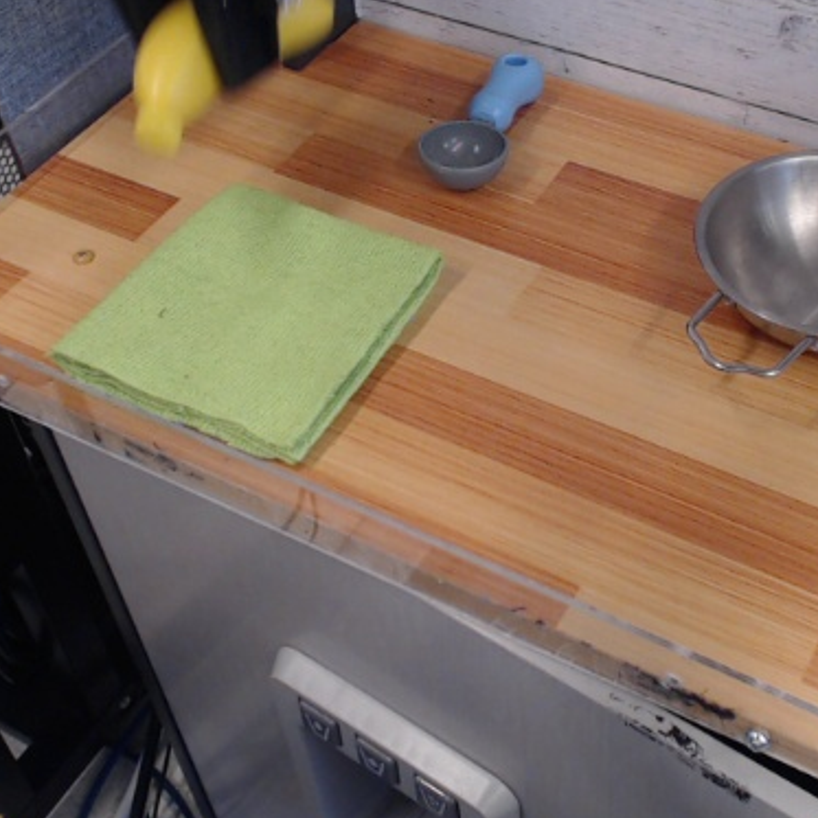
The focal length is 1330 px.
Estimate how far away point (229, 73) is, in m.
0.47
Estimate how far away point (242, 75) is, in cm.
47.7
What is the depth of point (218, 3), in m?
0.45
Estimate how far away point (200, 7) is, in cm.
45.8
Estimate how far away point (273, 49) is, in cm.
48.9
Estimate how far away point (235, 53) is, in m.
0.47
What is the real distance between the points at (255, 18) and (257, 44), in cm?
1.0
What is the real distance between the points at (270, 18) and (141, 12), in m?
0.05
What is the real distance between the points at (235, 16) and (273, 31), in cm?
2.4
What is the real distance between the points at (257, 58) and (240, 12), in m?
0.03
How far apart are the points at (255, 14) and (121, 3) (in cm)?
5.1
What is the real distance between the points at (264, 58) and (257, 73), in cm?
0.6
